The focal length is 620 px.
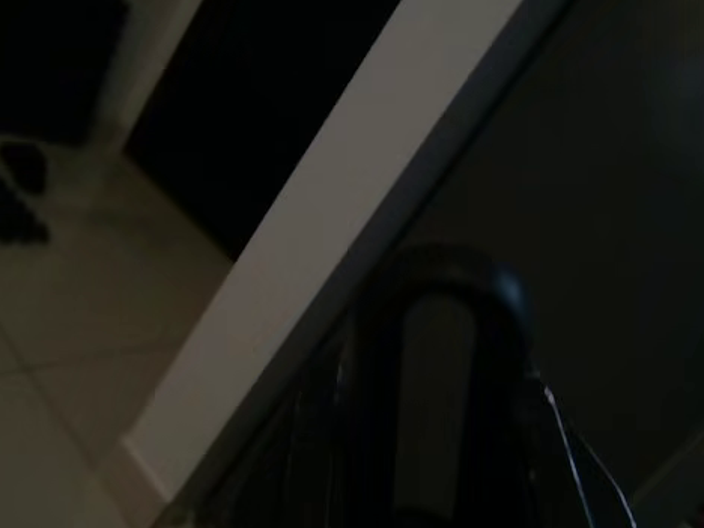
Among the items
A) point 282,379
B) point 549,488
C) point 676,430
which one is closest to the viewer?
point 549,488

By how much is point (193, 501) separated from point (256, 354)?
13.30 inches

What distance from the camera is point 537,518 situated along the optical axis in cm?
7.0

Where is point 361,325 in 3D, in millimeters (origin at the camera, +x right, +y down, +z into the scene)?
(1, 8, 82)

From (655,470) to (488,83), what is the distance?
55.9cm

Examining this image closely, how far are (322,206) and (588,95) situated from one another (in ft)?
1.331

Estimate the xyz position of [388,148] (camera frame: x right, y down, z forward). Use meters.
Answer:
(0.050, -0.159, 0.824)

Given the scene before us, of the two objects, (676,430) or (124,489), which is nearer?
(676,430)

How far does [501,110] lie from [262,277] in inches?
16.90

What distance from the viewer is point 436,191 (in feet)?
2.982

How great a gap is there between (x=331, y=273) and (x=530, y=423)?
772 mm

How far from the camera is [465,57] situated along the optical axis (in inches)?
31.29

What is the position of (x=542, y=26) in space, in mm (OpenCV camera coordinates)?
(273, -342, 856)

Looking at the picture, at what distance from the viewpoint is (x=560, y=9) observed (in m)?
0.861

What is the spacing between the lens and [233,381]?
921 millimetres

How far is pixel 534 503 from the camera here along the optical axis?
0.072 meters

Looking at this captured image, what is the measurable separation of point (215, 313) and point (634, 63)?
2.299 feet

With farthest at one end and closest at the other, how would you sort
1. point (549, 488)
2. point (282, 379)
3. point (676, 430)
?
point (282, 379)
point (676, 430)
point (549, 488)

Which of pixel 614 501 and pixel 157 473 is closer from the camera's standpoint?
pixel 614 501

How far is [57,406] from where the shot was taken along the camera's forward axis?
3.664 feet

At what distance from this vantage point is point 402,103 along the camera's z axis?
82.2 centimetres

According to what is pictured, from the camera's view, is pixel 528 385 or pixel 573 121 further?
pixel 573 121

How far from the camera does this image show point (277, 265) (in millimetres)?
884
